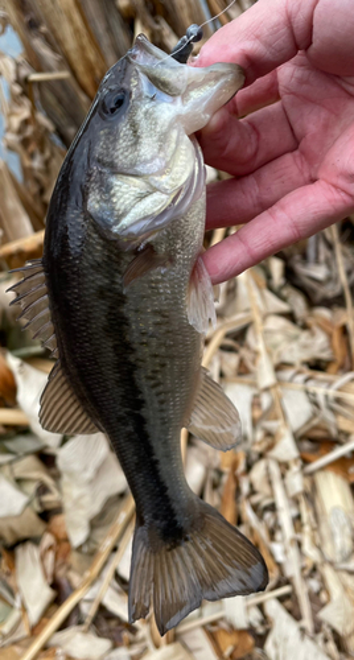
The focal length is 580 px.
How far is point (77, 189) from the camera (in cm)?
22.8
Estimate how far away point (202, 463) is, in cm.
41.3
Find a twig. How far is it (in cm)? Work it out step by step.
Position in the image: (274, 466)
Endpoints: (247, 271), (311, 632)
Apparent size = √((311 − 247)² + (632 − 271)²) = 367 px
Real size ≈ 25.0 cm
Distance from the camera = focal length × real size / apparent size = 580 × 25.0 / 367 = 39.5 cm
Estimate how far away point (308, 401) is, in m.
0.421
